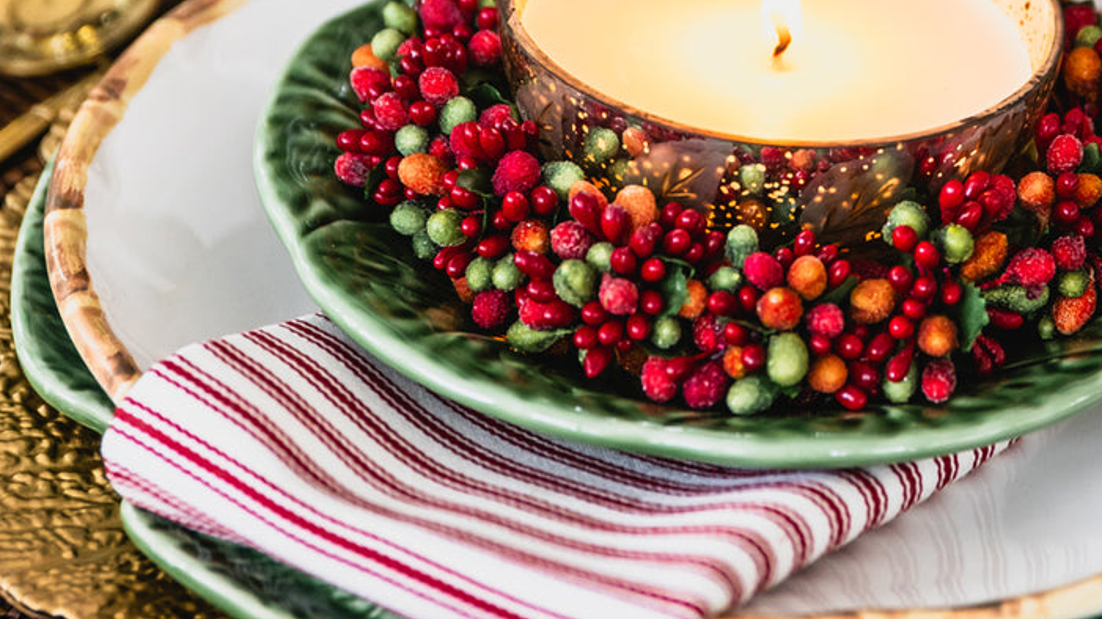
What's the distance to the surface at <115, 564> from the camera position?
about 19.3 inches
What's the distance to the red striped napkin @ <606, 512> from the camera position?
about 19.1 inches
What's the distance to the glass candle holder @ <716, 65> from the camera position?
about 23.1 inches
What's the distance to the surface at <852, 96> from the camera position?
about 22.8 inches
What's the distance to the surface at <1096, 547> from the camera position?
about 19.1 inches
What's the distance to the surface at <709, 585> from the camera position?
about 18.1 inches
